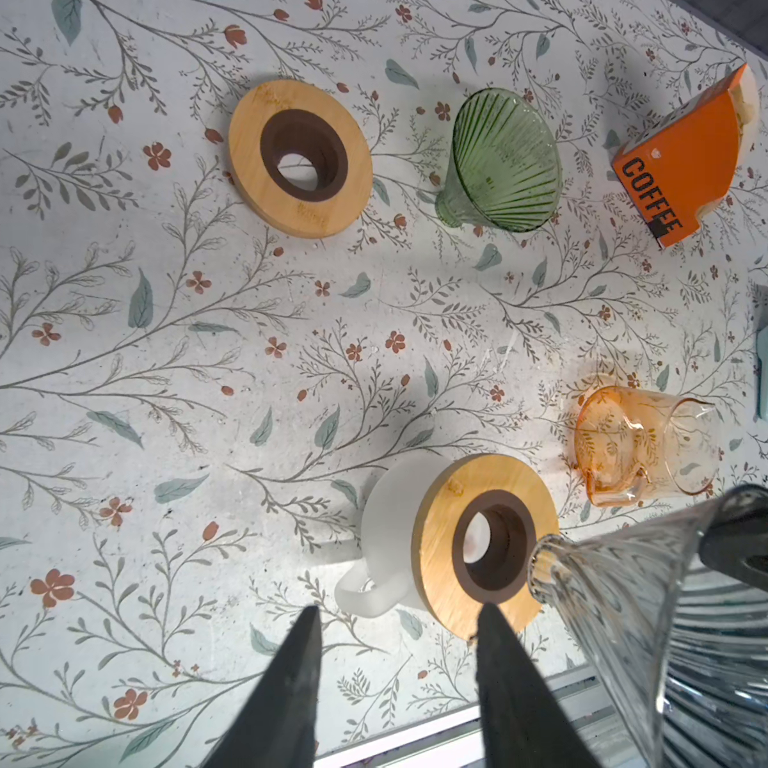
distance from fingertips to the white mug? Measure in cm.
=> roughly 18.0 centimeters
